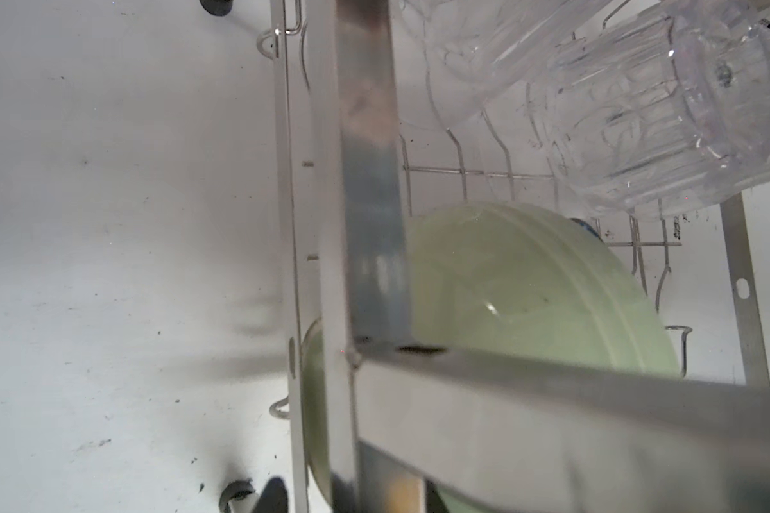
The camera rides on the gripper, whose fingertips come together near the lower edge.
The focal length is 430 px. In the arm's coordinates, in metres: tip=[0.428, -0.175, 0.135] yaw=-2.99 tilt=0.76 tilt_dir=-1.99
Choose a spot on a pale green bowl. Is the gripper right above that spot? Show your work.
Pale green bowl: at (522, 288)
Spot straight below the gripper: (222, 406)
Gap right in the image ≈ 0.040 m
Gap up in the image ≈ 0.042 m
Image right, in the arm's axes = (cos(yaw), sin(yaw)) = (cos(-2.99), sin(-2.99)) = (-0.989, -0.151)
Image up, in the arm's axes = (-sin(yaw), cos(yaw)) = (0.151, -0.989)
Move = gap right · image right + gap up · image up = 0.040 · (-0.989, -0.151) + 0.042 · (0.151, -0.989) = (-0.033, -0.048) m
Target = tip + move = (0.428, -0.175) + (-0.033, -0.048) = (0.395, -0.223) m
Distance to move = √((-0.033)² + (-0.048)²) = 0.058 m
Lined up (within 0.02 m)? 0.058 ≥ 0.02, so no
